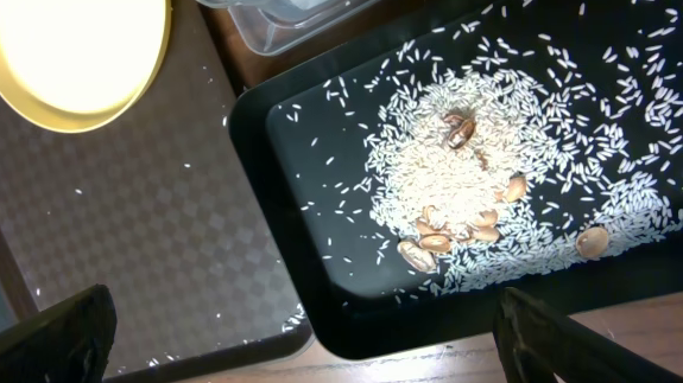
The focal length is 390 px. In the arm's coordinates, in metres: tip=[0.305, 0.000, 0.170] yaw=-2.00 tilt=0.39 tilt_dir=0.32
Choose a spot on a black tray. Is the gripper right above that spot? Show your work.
Black tray: at (375, 327)
Going straight down, the gripper lands at: (370, 193)
Error right in the picture: about 0.008 m
Error up in the picture: about -0.095 m
Picture right, in the arm's axes = (cos(yaw), sin(yaw)) = (cos(-2.00), sin(-2.00)) = (-0.416, -0.909)
Picture up, in the arm's axes = (-sin(yaw), cos(yaw)) = (0.909, -0.416)
Move = error right * picture right + error up * picture up = 0.008 * (-0.416, -0.909) + (-0.095) * (0.909, -0.416) = (-0.090, 0.032) m
New position = tip + move = (0.305, 0.000) + (-0.090, 0.032) = (0.215, 0.032) m
Length of the move = sqrt((-0.090)^2 + 0.032^2) = 0.096 m
Lined up (within 0.02 m)? 0.096 >= 0.02, so no
